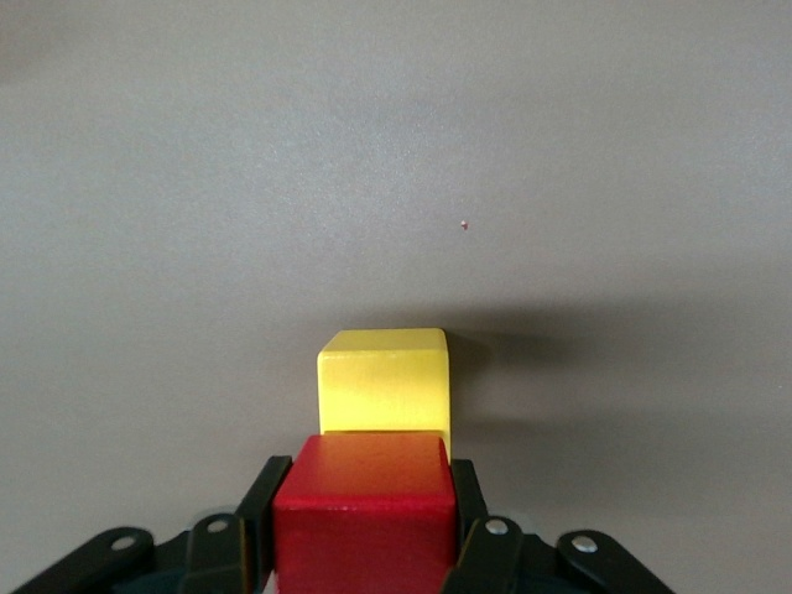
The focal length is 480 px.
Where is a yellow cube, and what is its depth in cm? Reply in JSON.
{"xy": [381, 378], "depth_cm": 17.4}
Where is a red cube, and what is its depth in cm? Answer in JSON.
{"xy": [361, 512], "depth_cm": 12.4}
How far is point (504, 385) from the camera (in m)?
0.225
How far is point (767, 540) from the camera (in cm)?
23.0
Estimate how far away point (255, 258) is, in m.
0.222
